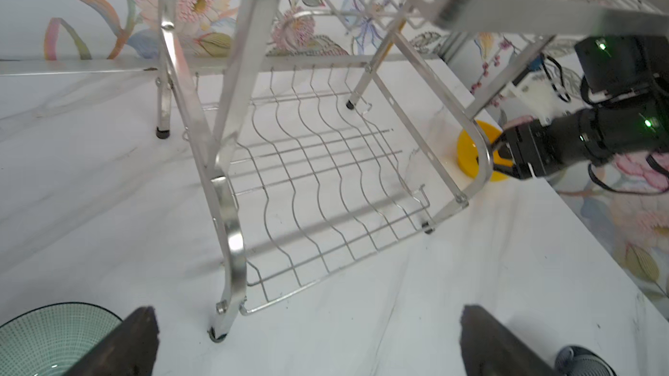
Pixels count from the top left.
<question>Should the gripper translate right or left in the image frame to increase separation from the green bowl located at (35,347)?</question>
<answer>Right</answer>
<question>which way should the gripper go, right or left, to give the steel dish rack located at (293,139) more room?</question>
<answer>Right</answer>
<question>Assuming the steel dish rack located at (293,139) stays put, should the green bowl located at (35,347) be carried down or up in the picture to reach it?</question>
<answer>Up</answer>
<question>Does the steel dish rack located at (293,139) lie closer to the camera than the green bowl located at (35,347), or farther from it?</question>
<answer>Farther</answer>
